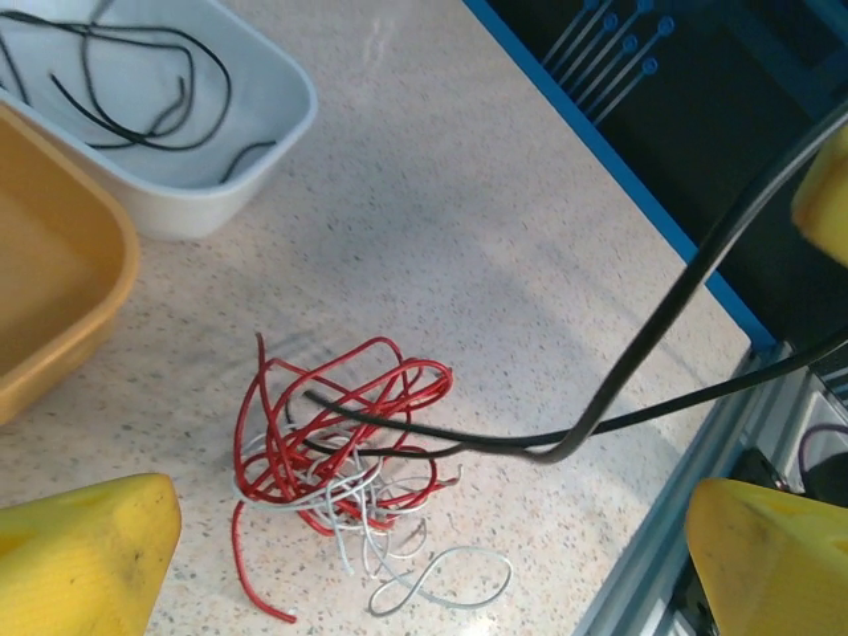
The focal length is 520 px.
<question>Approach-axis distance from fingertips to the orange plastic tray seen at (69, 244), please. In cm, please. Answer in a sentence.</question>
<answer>Looking down the gripper's axis, the fingertips are behind the orange plastic tray seen at (69, 244) by 19.8 cm.</answer>
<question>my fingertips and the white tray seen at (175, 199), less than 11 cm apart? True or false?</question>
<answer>False.</answer>
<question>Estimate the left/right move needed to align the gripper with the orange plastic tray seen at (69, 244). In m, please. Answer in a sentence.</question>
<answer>Centering the tool tip on the orange plastic tray seen at (69, 244) calls for a sideways translation of 0.200 m to the left.</answer>
